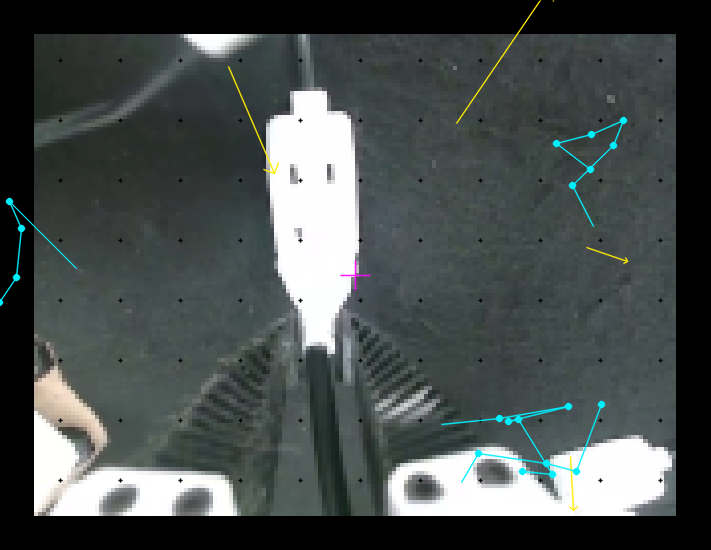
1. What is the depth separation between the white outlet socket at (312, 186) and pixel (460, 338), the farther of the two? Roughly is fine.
I'd say 62 mm.
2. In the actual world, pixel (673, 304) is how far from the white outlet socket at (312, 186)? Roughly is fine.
Around 172 mm, point to point.
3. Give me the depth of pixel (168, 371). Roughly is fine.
About 205 mm.
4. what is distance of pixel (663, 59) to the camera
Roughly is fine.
It's 158 mm away.
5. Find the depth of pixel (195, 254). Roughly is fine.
Close to 182 mm.
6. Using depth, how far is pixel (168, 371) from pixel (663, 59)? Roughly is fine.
230 mm
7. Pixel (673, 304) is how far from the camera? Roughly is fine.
Its depth is about 203 mm.
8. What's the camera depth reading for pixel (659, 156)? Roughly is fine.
174 mm, roughly.
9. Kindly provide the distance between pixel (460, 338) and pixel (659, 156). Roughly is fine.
roughly 106 mm
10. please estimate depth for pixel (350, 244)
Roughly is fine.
About 145 mm.
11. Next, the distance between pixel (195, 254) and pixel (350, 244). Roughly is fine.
The distance is about 72 mm.
